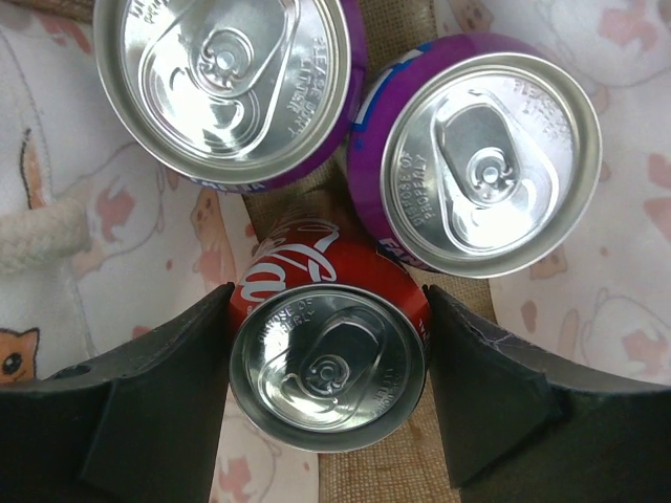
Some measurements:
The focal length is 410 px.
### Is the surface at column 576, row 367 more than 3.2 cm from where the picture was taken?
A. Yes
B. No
A.

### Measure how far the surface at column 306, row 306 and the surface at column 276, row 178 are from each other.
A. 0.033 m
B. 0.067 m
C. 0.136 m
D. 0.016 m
A.

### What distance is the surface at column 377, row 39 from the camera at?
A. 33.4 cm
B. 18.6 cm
B.

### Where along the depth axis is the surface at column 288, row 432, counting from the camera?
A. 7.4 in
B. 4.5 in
B.

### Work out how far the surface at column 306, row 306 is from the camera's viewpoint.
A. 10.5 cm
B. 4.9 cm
A.

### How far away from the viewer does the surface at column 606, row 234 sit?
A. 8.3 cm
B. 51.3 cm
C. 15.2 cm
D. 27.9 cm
C.

